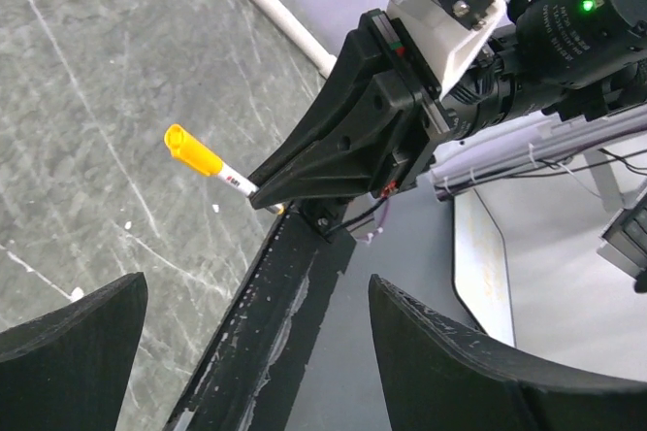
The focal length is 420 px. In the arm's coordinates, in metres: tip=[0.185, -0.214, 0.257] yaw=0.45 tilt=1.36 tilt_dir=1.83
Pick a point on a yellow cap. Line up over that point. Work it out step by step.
Yellow cap: pixel (190, 150)
Spot straight below the gripper: (56, 350)
Gap right in the image ≈ -0.006 m (as if seen from straight overhead; perspective puts the point's pixel right of the landing spot)
Gap up in the image ≈ 0.079 m
Image right, in the arm's axes = (cos(yaw), sin(yaw)) = (cos(0.45), sin(0.45)) = (0.900, 0.435)
Image up, in the arm's axes = (-sin(yaw), cos(yaw)) = (-0.435, 0.900)
Move = gap right · image right + gap up · image up = -0.006 · (0.900, 0.435) + 0.079 · (-0.435, 0.900) = (-0.040, 0.068) m
New position = tip + move = (0.185, -0.214) + (-0.040, 0.068) = (0.145, -0.146) m
Distance to move = √((-0.040)² + 0.068²) = 0.079 m
Already lined up (within 0.02 m)? 0.079 ≥ 0.02, so no
